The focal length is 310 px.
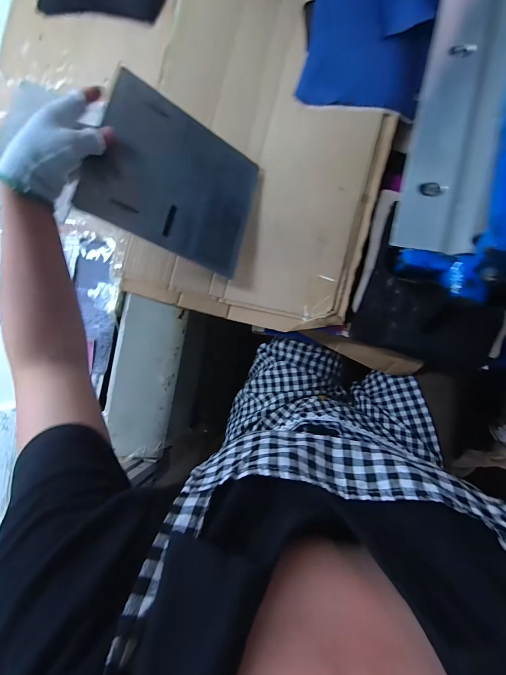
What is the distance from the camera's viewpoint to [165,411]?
1.764 feet

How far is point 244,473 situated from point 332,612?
0.096 meters

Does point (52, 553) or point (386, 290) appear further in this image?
point (386, 290)

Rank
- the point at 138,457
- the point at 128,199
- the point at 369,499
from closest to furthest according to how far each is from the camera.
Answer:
the point at 369,499 < the point at 128,199 < the point at 138,457

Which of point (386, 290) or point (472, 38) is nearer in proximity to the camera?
point (472, 38)

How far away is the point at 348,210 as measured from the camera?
0.470 metres

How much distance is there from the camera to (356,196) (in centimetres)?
46.7

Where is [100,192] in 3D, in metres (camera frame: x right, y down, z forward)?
(-0.181, -0.171, 0.373)

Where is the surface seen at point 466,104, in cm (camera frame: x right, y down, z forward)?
(19.4, -21.1, 29.2)

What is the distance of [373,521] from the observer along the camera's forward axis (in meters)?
0.202

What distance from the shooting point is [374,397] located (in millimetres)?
576

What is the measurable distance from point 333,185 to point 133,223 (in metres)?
0.297

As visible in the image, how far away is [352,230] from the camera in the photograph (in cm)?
46.6

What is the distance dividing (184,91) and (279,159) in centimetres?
19.9

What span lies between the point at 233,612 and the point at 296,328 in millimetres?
371

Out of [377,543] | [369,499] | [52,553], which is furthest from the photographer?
[369,499]

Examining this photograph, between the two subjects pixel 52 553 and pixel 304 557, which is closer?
pixel 52 553

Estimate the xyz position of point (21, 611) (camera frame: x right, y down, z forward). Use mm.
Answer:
(-110, 130, 143)

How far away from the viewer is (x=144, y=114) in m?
0.401

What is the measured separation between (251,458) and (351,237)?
1.171 feet

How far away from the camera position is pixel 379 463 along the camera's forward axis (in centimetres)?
25.7

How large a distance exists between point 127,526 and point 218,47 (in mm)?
693

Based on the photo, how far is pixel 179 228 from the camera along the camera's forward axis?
422mm
